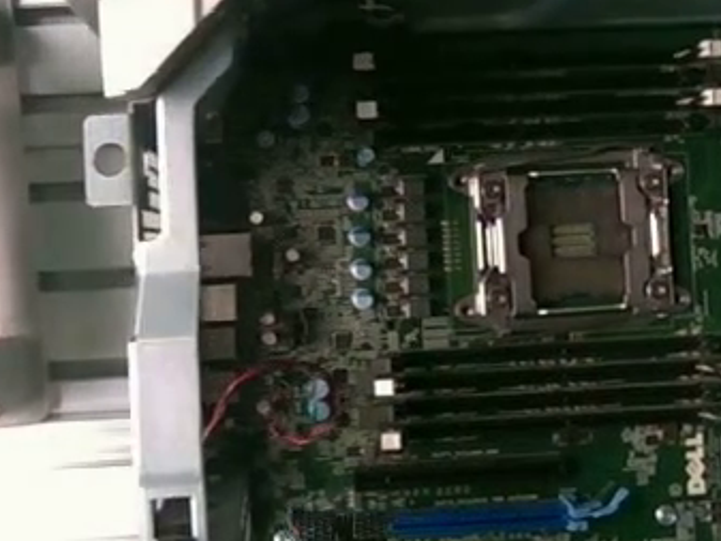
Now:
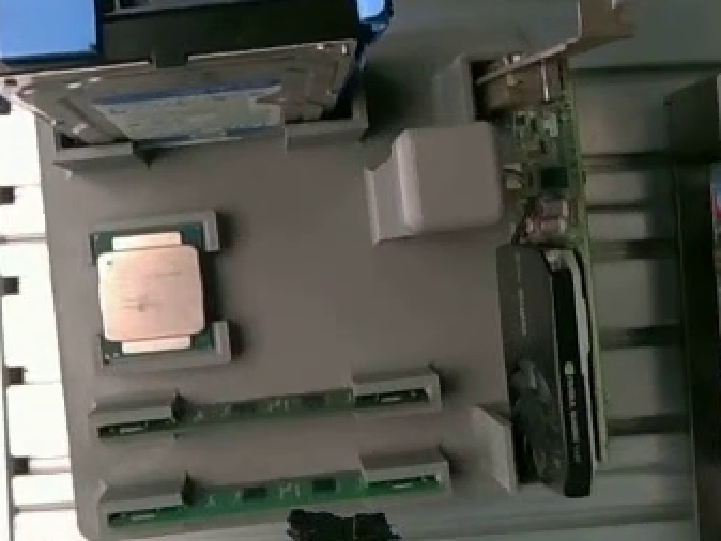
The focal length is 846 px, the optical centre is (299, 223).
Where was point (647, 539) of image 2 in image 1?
[128, 483]
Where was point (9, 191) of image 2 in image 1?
out of view
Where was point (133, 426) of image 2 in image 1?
out of view
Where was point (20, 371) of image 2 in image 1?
out of view
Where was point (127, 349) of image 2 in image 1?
out of view
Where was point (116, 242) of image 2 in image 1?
out of view
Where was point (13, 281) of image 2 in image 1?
out of view
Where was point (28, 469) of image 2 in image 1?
out of view
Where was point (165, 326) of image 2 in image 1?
out of view
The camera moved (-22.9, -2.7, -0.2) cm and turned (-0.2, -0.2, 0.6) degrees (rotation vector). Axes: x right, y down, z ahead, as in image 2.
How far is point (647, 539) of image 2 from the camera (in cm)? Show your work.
Same point in image 1: (128, 483)
Lens distortion: small
Corrected for the turn = (128, 483) rotated by (0.2, 0.2, -0.6) degrees = (134, 481)
Parallax in x = 134 - 647 = -513 px
Pixels from centre = 134 - 299 = -165 px
Depth = (focal length * move right - pixels from centre * move ahead) / parallax = (846 * (-22.9) - (-165) * (-0.2)) / (-513) = (-19373.4 - 33) / (-513) = -19406.4 / (-513) = 37.8 cm
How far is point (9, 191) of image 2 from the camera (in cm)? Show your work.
Same point in image 1: out of view, so can't triangulate
Depth: about 37.7 cm
